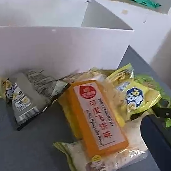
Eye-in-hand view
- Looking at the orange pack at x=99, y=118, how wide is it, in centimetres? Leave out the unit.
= 5.2
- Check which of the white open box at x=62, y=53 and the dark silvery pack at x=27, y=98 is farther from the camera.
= white open box
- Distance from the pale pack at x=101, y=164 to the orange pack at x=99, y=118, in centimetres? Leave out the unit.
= 6.2
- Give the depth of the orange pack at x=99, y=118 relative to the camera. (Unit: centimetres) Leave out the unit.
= 22.4
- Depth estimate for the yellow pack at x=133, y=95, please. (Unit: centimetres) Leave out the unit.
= 28.9
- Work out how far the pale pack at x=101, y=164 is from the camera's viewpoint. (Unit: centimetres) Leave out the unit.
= 19.1
